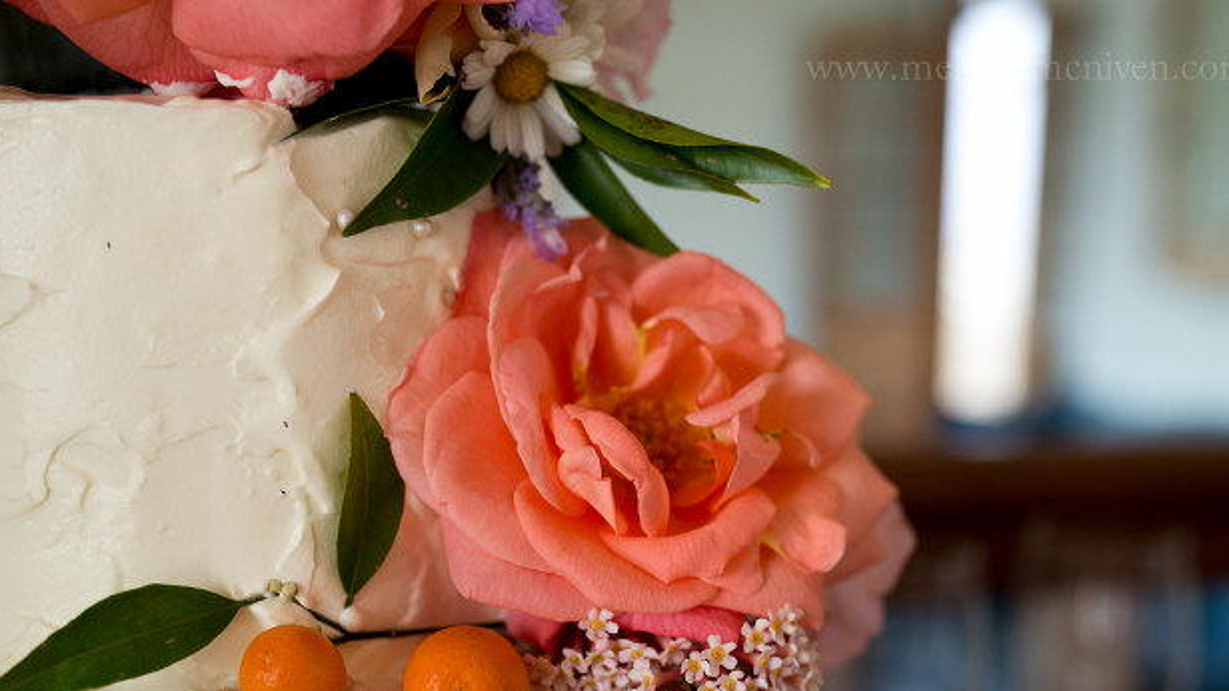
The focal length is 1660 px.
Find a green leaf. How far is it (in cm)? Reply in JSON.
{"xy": [114, 642], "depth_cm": 30.1}
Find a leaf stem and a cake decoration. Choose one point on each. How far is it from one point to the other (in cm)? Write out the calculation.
Leaf stem: pixel (378, 632), depth ~ 33.0 cm
Cake decoration: pixel (466, 686), depth ~ 30.5 cm
Offset in the image plane ~ 2.1 cm
Depth offset = 33.0 - 30.5 = 2.5 cm
Straight-line distance = sqrt(offset in the image plane**2 + depth offset**2) = sqrt(2.1**2 + 2.5**2) = 3.3 cm
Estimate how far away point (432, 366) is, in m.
0.321
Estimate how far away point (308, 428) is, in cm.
31.6
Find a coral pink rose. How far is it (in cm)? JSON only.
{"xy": [634, 440], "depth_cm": 31.2}
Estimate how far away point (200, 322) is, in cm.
30.6
